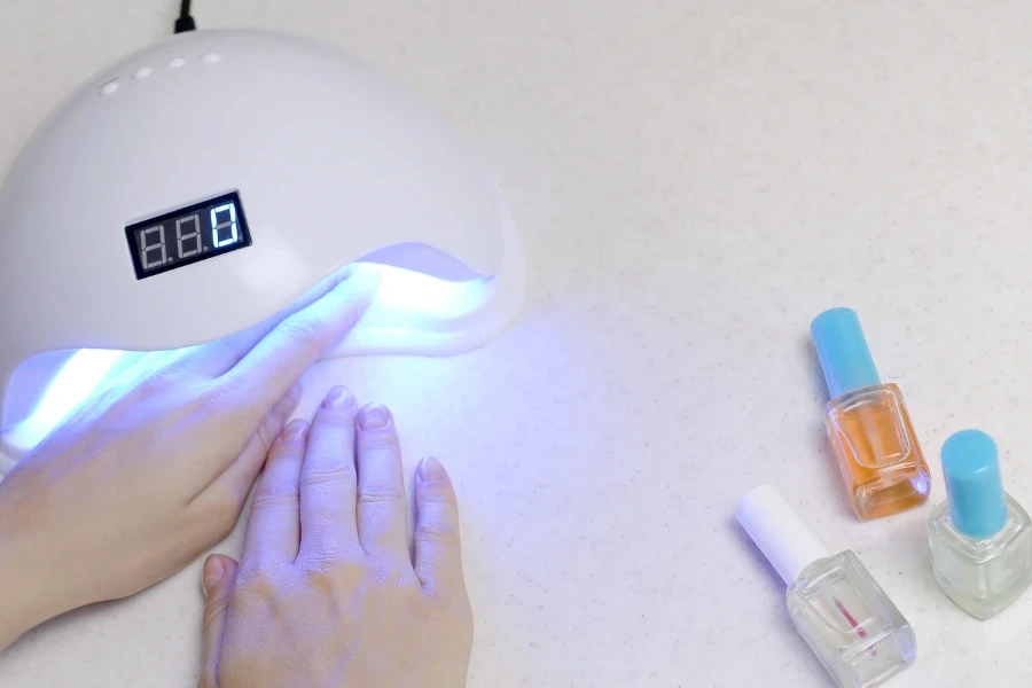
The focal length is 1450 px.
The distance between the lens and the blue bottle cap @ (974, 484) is 0.437 metres.
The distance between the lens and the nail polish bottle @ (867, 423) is 0.493 metres.
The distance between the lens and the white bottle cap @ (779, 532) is 0.475 metres.
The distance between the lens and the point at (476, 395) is 0.537 metres.
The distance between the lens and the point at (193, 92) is 0.488 metres.
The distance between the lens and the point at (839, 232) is 0.553 metres.
